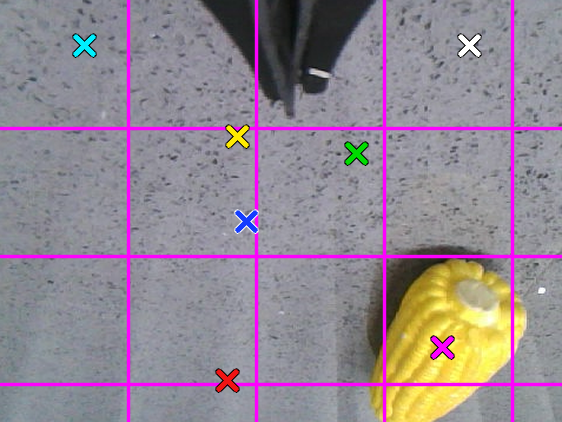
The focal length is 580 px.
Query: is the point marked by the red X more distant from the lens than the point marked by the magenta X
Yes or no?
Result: Yes
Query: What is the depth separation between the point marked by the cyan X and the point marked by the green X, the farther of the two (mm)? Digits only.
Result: 33
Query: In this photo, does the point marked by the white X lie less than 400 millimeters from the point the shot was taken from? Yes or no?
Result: Yes
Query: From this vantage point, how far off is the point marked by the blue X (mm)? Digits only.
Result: 244
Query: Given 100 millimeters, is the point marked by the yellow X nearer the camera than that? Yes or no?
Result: No
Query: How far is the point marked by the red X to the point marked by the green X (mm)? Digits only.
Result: 250
